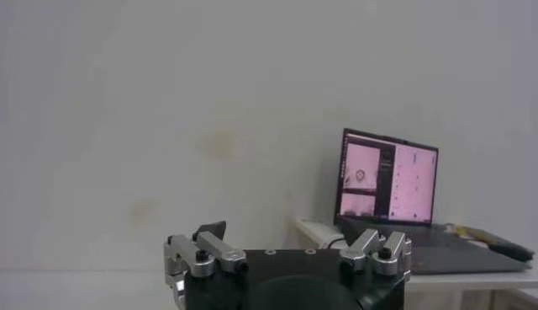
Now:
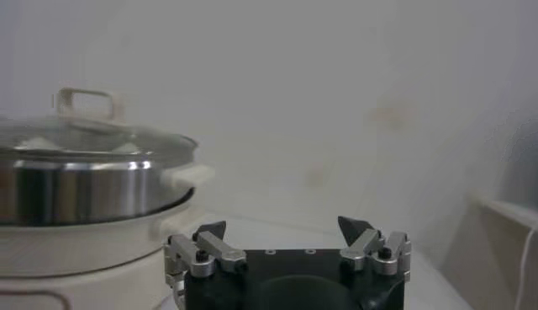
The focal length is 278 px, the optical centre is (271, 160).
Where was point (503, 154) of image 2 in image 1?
[311, 180]
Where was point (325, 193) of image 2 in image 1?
[151, 228]
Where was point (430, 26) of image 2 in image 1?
[248, 66]
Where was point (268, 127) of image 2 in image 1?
[78, 159]
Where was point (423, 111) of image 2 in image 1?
[245, 143]
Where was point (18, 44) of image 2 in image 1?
out of view
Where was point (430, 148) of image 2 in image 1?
[254, 177]
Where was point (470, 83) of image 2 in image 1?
[283, 119]
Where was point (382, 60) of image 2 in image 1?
[205, 93]
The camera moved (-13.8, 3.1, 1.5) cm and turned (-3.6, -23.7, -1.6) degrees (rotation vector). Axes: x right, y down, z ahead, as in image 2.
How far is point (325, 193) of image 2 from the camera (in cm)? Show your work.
Same point in image 1: (151, 228)
Lens distortion: small
With the camera's turn undone = (151, 228) rotated by (3.6, 23.7, 1.6) degrees = (272, 203)
Parallax in x = 272 - 325 = -53 px
Pixels from centre = 272 - 271 = 1 px
Depth = (focal length · move right - pixels from centre · move ahead) / parallax = (278 · (-13.8) - 1 · 1.5) / (-53) = (-3836.4 - 1.5) / (-53) = -3837.9 / (-53) = 72.4 cm
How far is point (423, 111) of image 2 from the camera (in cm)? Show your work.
Same point in image 1: (245, 143)
Lens distortion: small
With the camera's turn undone = (245, 143) rotated by (3.6, 23.7, 1.6) degrees = (364, 125)
Parallax in x = 364 - 423 = -59 px
Pixels from centre = 364 - 271 = 93 px
Depth = (focal length · move right - pixels from centre · move ahead) / parallax = (278 · (-13.8) - 93 · 1.5) / (-59) = (-3836.4 - 139.5) / (-59) = -3975.9 / (-59) = 67.4 cm
